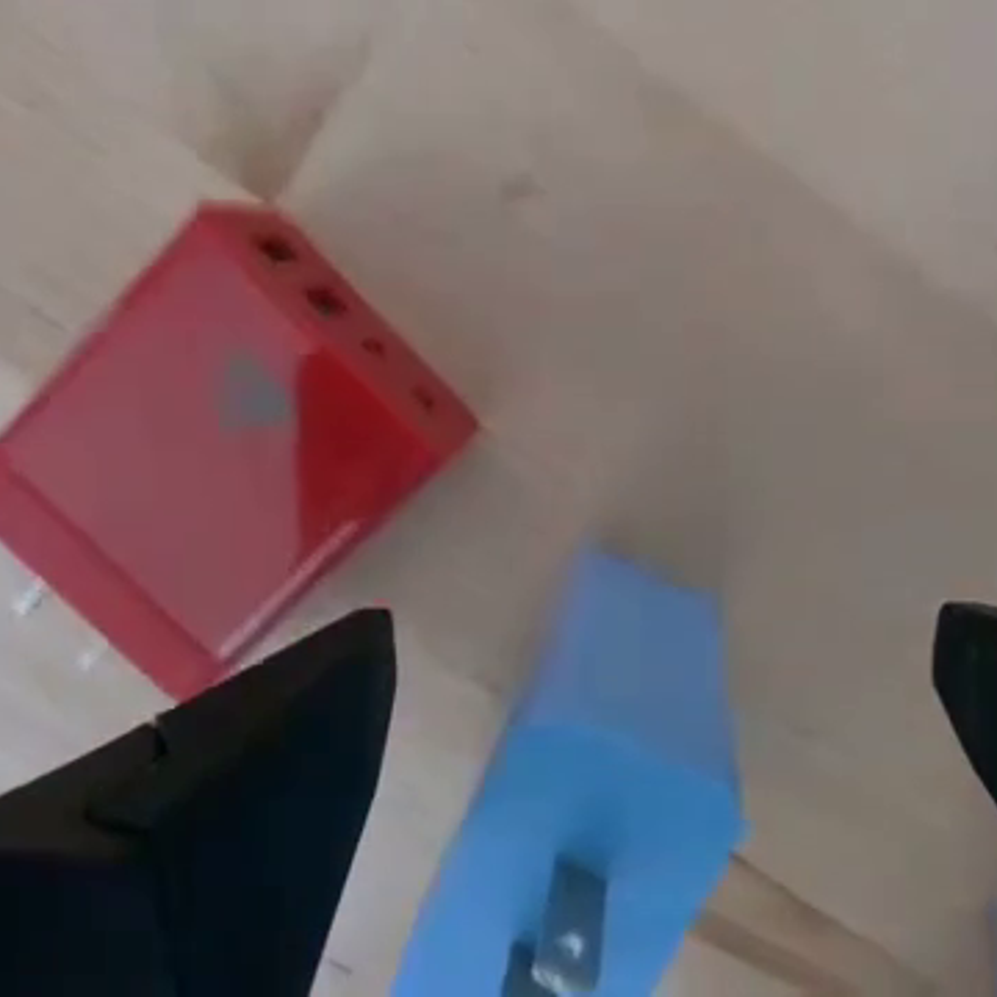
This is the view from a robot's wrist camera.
Query: Suppose I rotate this shot 90° counterclockwise to make it portrait. Will the blue block at (610,793) sit higher or lower in the frame than the red plug block at (242,419)? Return JSON.
Result: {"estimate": "higher"}
Query: If something struck the red plug block at (242,419) on its left as seen in the photo, would the red plug block at (242,419) move toward the middle or the edge of the frame? Return JSON.
Result: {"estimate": "the middle"}
